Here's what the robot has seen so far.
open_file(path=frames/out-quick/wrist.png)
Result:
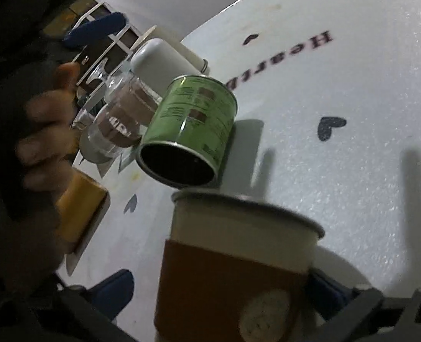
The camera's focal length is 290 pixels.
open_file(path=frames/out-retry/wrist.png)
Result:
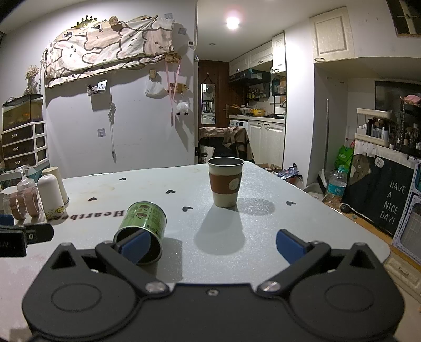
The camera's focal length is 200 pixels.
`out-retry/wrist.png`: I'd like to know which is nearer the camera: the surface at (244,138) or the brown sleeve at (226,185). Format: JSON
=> {"result": "brown sleeve at (226,185)"}
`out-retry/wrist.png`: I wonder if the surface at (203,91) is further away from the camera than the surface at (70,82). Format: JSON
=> {"result": true}
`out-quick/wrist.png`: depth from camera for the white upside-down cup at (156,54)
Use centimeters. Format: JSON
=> {"result_cm": 33.7}
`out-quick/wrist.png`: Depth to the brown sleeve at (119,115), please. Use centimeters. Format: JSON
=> {"result_cm": 40.4}
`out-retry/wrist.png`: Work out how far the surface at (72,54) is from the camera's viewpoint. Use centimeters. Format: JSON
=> {"result_cm": 84.9}
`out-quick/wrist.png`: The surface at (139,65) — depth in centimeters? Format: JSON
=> {"result_cm": 34.5}
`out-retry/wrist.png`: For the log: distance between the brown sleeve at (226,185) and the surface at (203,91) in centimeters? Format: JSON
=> {"result_cm": 334.2}
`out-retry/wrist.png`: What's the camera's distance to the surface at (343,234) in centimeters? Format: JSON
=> {"result_cm": 32.5}
